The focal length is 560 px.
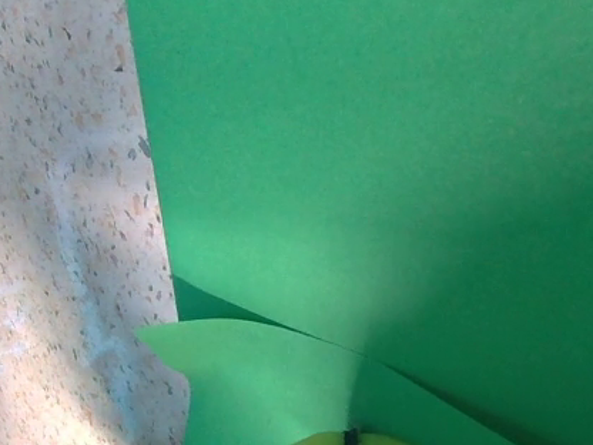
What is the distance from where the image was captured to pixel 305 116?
82 mm

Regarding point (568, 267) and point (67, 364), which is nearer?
point (568, 267)

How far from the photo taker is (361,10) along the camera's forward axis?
70 millimetres

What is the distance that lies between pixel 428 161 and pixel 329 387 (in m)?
0.043

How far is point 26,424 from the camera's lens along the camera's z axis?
0.853 ft

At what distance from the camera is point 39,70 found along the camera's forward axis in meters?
0.144

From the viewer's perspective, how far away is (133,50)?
0.111 metres

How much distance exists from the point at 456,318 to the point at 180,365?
0.074 meters

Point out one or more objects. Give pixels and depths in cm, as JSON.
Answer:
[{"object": "paper", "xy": [459, 150], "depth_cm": 6.5}]

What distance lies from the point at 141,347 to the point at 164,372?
0.010m

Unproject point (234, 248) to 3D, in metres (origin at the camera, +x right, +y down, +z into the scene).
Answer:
(-0.011, 0.005, 0.103)

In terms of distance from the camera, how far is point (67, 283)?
0.170m

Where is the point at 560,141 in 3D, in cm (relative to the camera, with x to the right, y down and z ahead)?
(2.7, -0.8, 5.6)

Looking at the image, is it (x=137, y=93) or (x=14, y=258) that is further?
(x=14, y=258)

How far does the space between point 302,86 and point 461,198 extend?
0.095 ft

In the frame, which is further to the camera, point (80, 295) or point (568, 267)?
point (80, 295)

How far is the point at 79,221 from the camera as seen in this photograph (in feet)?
0.497

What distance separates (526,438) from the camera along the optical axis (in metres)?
0.067
